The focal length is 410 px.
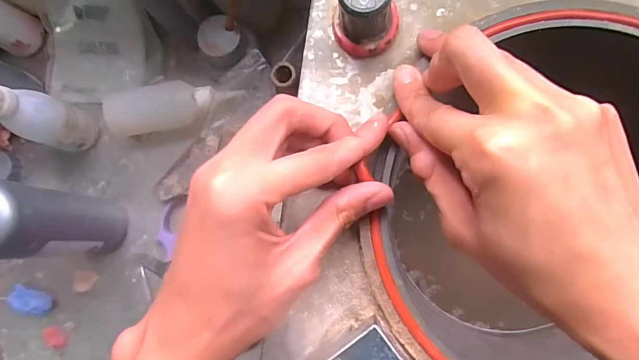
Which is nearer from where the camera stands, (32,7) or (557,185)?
(557,185)

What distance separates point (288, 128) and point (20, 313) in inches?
18.70

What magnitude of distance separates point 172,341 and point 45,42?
1.695 ft

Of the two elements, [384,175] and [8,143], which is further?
[8,143]

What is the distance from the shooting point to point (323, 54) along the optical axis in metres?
0.242

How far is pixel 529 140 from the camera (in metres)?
0.145

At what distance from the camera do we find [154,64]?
519 millimetres

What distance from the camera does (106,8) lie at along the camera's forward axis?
51.8 centimetres

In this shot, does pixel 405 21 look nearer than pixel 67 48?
Yes

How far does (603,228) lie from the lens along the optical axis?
147 millimetres

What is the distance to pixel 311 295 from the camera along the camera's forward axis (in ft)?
0.738

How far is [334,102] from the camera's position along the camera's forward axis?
0.780ft

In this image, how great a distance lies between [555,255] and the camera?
15.0 cm

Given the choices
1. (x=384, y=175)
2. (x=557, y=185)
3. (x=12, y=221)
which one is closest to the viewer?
(x=557, y=185)

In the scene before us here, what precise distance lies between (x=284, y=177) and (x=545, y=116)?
10.7 centimetres

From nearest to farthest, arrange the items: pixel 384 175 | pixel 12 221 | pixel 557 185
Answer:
1. pixel 557 185
2. pixel 384 175
3. pixel 12 221

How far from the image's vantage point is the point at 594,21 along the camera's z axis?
21.8cm

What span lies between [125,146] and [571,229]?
0.511 m

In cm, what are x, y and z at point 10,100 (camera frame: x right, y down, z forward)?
(-28.9, -7.4, 41.5)

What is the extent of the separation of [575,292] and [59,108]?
0.503 metres

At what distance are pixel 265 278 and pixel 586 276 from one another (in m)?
0.129

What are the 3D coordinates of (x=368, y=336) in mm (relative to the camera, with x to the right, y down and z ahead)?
(21, 66, 170)

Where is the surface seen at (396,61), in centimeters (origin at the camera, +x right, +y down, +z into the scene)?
(4.5, -6.8, 23.7)
